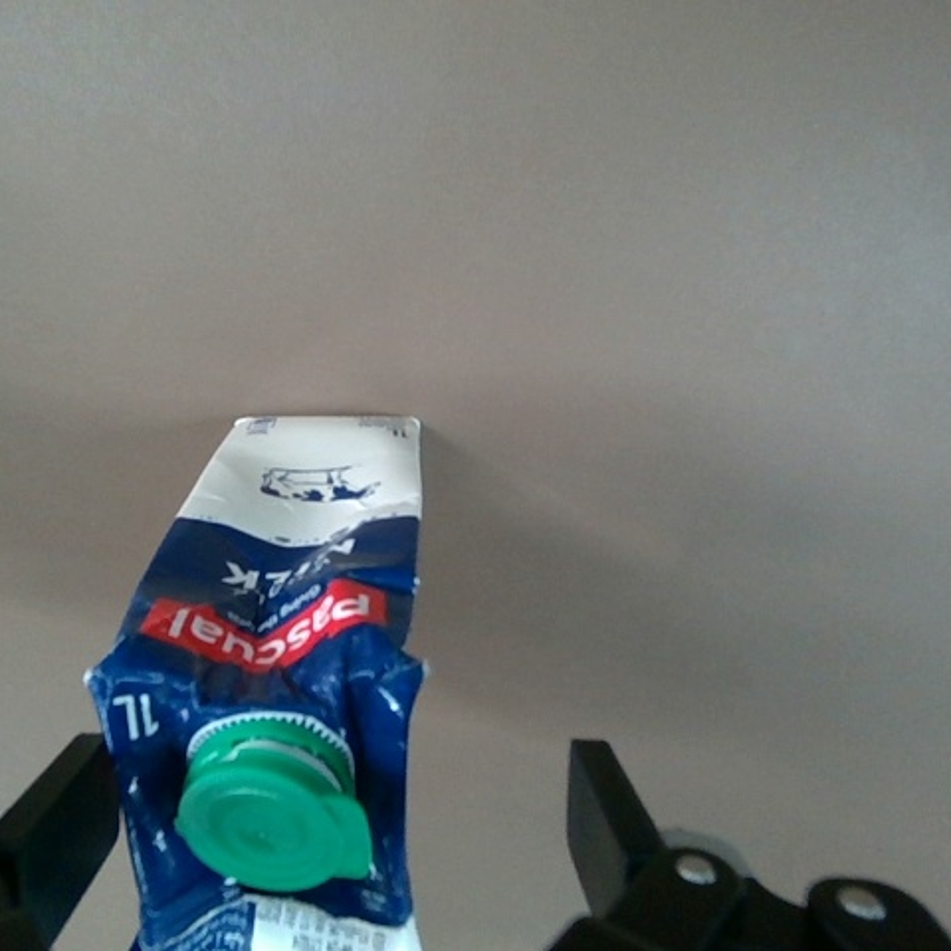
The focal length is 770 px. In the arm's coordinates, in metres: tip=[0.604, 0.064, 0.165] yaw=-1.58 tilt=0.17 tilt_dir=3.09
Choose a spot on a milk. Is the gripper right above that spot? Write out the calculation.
Milk: pixel (280, 593)
Spot straight below the gripper: (350, 757)
Error right in the image ≈ -0.018 m
Error up in the image ≈ 0.026 m
Image right, in the arm's axes = (cos(yaw), sin(yaw)) = (cos(-1.58), sin(-1.58)) = (-0.009, -1.000)
Image up, in the arm's axes = (-sin(yaw), cos(yaw)) = (1.000, -0.009)
Move = error right × image right + error up × image up = -0.018 × (-0.009, -1.000) + 0.026 × (1.000, -0.009) = (0.026, 0.018) m
New position = tip + move = (0.604, 0.064) + (0.026, 0.018) = (0.630, 0.082) m
Distance to move = √(0.026² + 0.018²) = 0.032 m
Lined up (within 0.02 m)? 0.032 ≥ 0.02, so no
